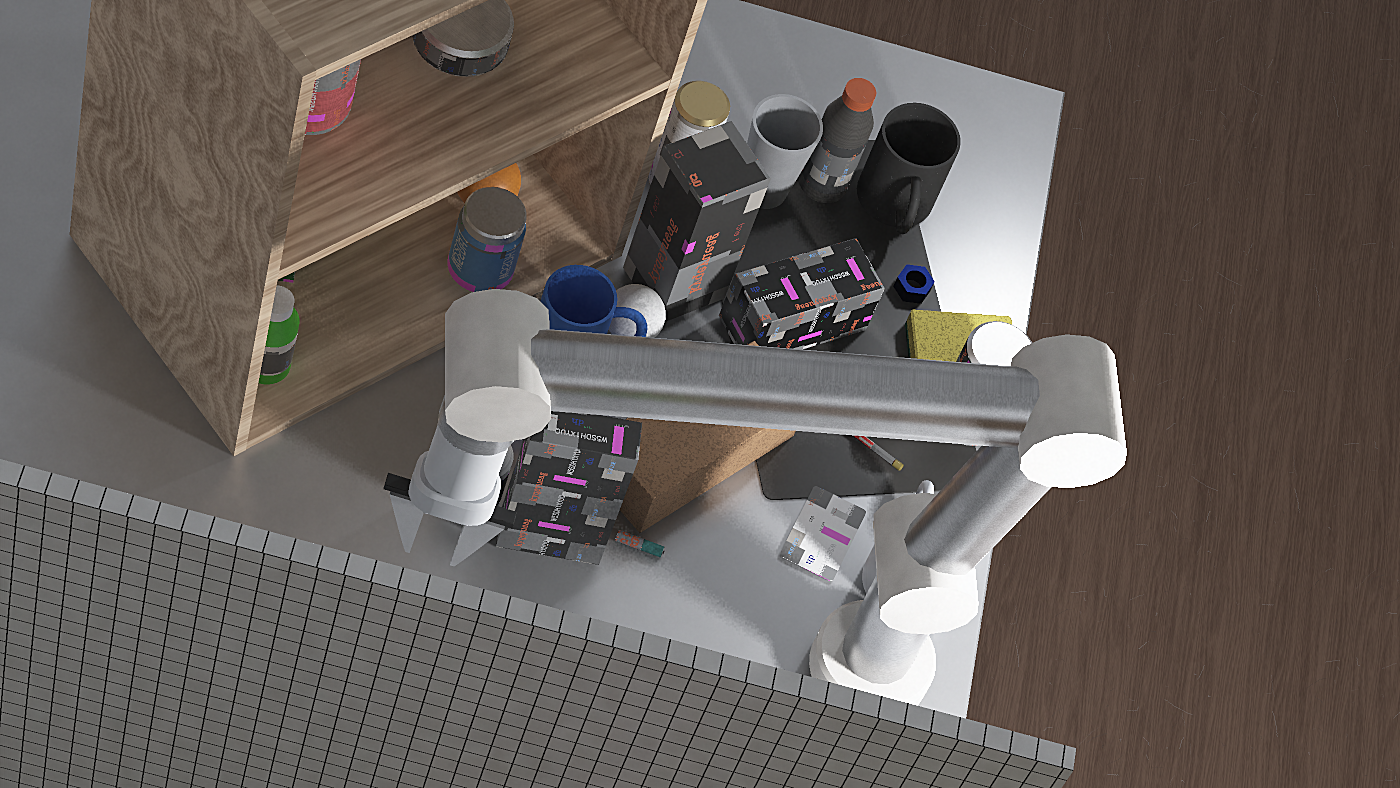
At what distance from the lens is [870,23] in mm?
4427

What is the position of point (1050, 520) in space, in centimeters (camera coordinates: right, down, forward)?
(42.0, 15.2, 407.3)

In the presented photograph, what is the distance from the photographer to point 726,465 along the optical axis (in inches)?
121.40

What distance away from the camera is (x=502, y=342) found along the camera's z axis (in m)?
2.65

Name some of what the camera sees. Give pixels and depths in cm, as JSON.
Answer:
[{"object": "bottle", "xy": [840, 143], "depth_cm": 322.6}, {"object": "box", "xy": [803, 298], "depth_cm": 314.9}]

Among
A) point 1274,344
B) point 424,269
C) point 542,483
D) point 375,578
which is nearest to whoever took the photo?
point 375,578

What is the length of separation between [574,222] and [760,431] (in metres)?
0.30

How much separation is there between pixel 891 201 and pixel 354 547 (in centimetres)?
64.9

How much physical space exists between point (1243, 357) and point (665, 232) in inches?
53.54

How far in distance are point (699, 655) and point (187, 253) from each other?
634mm

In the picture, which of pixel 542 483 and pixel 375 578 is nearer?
pixel 375 578

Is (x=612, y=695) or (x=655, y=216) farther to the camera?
(x=655, y=216)

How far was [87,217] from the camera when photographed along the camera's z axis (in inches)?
120.20

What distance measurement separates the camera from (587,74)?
2.97 m

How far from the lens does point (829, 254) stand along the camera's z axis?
3.18 metres

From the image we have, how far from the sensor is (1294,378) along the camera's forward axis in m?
4.26

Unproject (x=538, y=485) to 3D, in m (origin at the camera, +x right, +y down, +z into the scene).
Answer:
(-0.140, 0.079, 2.935)

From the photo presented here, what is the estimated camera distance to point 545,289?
10.006 ft
